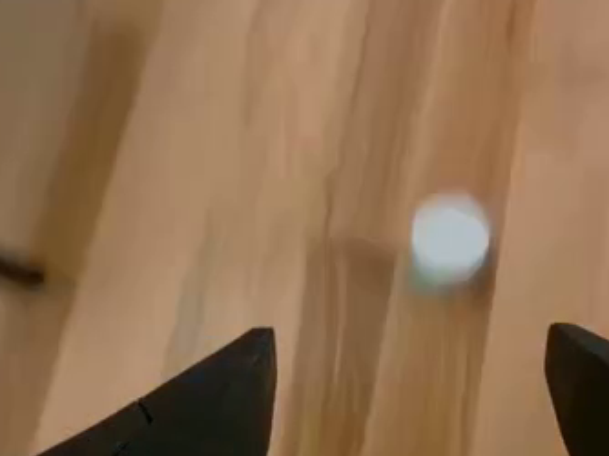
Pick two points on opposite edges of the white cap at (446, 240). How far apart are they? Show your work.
Physical size ≈ 2.7 cm
Endpoints: (411, 240), (489, 240)
Size in the image = 489 - 411 = 78 px
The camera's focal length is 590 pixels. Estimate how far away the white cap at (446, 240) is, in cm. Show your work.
Distance from the camera = focal length × physical size / size in the image = 590 × 2.7 / 78 = 20.4 cm
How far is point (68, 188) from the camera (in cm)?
26.3
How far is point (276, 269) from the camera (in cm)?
25.6
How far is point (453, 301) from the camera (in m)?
0.25
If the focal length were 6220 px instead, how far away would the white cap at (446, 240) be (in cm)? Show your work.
Distance from the camera = focal length × physical size / size in the image = 6220 × 2.7 / 78 = 215.3 cm
